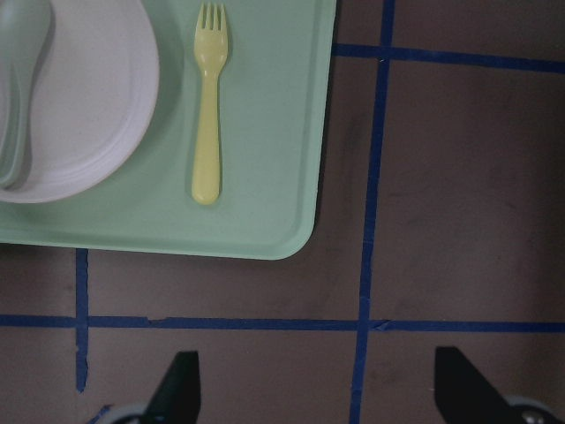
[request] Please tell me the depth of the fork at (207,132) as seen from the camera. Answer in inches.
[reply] 13.0 in
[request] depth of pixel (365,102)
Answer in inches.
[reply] 13.6 in
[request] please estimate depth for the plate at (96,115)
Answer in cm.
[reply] 32.5 cm
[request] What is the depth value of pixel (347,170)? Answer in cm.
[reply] 35.2 cm
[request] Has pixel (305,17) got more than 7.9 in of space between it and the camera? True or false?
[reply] True
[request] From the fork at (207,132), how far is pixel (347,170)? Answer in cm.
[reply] 12.2 cm
